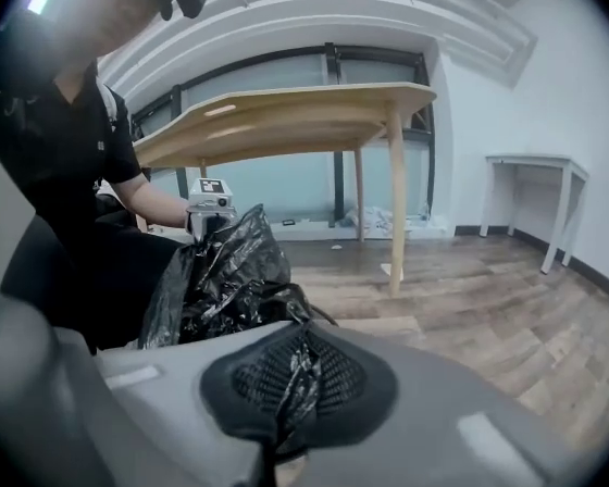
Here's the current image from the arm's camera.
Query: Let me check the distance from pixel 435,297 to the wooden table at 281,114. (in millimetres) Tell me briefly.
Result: About 937 mm, straight-line.
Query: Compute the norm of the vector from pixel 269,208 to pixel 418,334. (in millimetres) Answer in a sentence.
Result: They're about 1583 mm apart.
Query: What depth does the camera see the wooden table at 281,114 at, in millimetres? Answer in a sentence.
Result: I'd say 466 mm.
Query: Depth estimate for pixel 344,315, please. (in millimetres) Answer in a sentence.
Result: Its depth is about 571 mm.
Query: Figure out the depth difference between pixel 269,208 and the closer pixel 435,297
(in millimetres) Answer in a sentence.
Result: Depth difference is 1085 mm.
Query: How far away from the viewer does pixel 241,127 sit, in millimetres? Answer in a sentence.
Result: The camera is 491 mm from pixel 241,127.
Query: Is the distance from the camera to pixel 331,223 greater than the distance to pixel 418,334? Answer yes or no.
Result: yes
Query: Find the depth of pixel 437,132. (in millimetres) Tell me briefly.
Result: Maybe 1061 mm.
